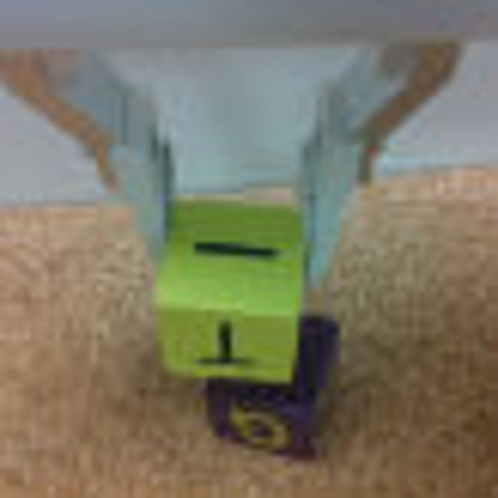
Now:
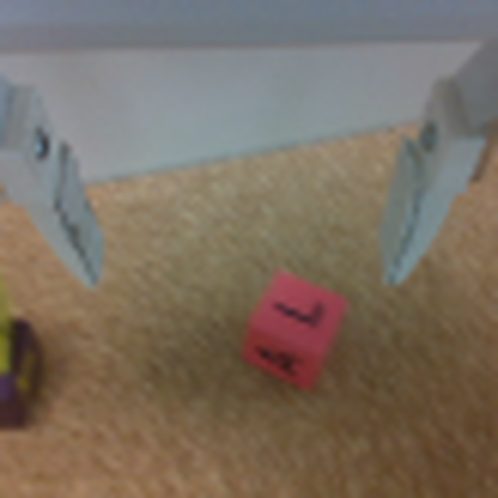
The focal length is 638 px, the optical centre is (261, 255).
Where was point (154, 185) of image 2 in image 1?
[470, 179]
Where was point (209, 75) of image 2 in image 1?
out of view
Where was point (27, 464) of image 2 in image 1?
out of view
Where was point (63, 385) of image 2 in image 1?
[355, 409]
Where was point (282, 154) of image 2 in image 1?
out of view
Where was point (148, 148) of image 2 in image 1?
[472, 131]
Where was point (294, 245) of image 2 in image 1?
out of view
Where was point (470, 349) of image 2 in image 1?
out of view
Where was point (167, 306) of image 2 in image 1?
[490, 330]
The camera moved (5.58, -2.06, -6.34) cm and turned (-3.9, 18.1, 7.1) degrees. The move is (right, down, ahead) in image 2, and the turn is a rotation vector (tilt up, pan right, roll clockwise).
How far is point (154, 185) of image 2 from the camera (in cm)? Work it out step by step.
In image 1: (470, 179)
Lens distortion: small
With the camera's turn undone = (470, 179) rotated by (3.9, -18.1, -7.1) degrees = (250, 127)
Shift in x = 250 − 154 = 96 px
Pixels from centre = 250 − 261 = -11 px
Depth = (focal length × move right − pixels from centre × move ahead) / shift = (638 × 5.58 − (-11) × (-6.34)) / 96 = (3560.04 − 69.74) / 96 = 3490.3 / 96 = 36.4 cm
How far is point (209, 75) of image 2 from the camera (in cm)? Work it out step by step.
In image 1: out of view, so can't triangulate
Depth ≈ 33.4 cm
